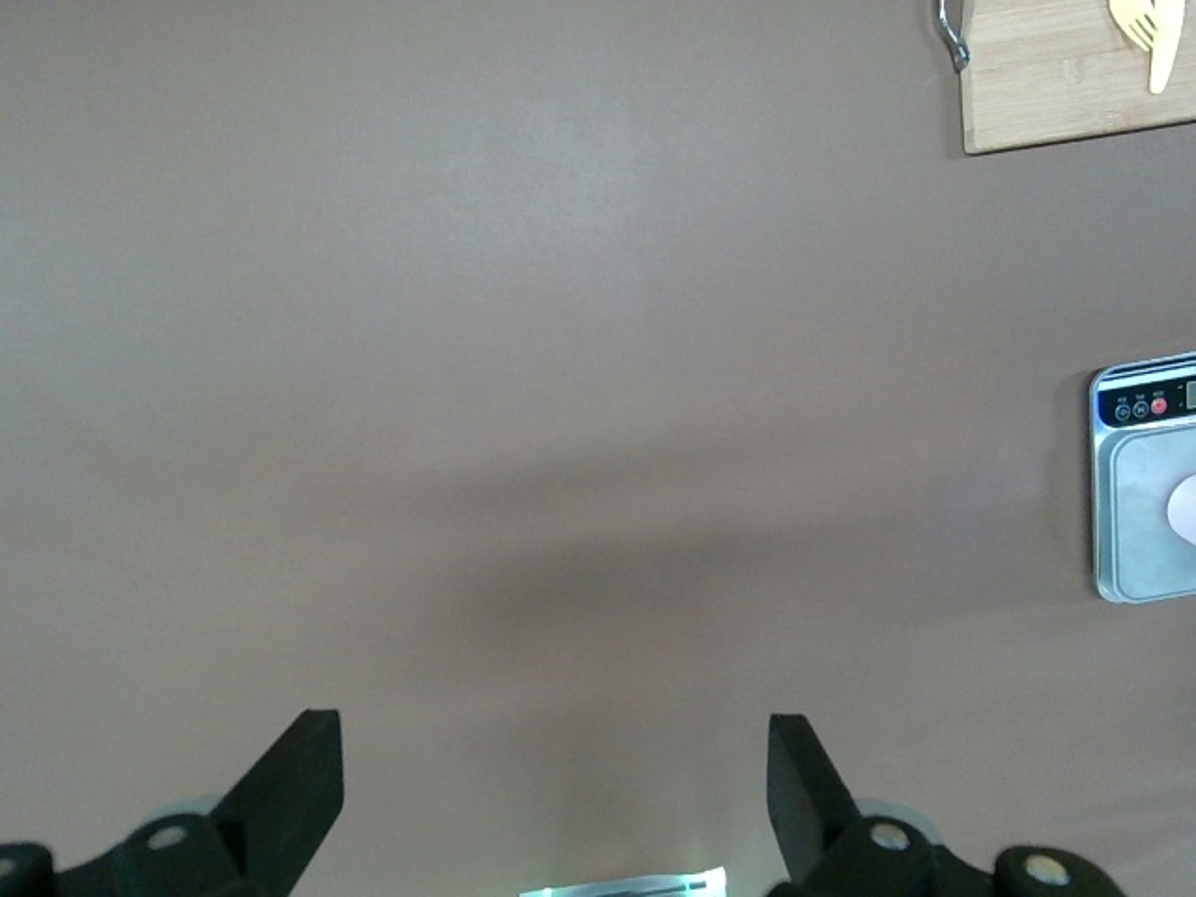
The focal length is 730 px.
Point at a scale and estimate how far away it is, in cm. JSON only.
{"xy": [1144, 402], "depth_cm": 57.0}
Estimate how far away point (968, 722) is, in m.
0.646
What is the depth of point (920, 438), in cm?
59.1
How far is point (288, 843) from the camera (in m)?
0.126
